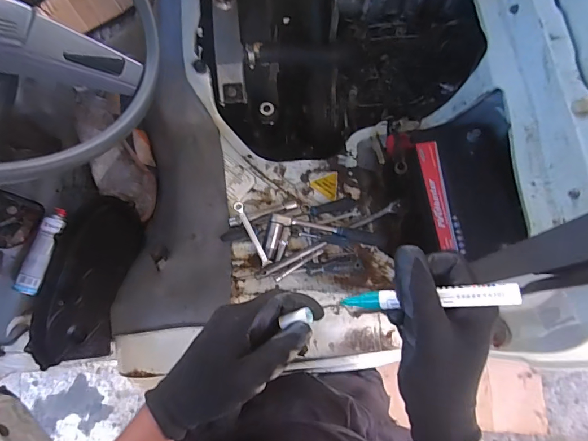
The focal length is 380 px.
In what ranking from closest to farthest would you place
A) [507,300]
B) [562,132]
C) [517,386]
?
[507,300]
[562,132]
[517,386]

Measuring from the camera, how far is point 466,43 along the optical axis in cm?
87.0

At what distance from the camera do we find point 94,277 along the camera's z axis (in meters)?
0.983

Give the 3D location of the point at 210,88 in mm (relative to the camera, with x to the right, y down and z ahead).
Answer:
(-186, -293, 841)

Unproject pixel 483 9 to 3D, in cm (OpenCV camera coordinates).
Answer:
(38.2, -42.5, 76.0)

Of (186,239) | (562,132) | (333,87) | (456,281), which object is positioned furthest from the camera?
(333,87)

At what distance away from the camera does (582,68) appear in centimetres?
61.3

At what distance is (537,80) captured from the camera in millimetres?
663

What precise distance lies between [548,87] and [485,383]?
113.6 cm

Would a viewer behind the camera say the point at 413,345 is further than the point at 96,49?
No

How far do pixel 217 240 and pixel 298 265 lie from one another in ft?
0.592

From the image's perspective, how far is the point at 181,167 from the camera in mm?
829

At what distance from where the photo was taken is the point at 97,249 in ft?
3.235

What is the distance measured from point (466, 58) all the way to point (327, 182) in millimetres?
434

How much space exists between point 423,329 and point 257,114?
2.346ft

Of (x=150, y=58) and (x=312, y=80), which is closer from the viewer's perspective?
(x=150, y=58)

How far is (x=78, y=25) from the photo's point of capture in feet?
4.027

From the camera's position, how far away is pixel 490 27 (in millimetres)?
747

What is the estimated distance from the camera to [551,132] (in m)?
0.648

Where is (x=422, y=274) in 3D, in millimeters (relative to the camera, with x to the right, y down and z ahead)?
(98, 41, 289)

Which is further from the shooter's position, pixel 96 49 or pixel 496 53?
pixel 496 53

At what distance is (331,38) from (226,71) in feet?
0.852

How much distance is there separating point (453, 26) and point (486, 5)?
141 millimetres
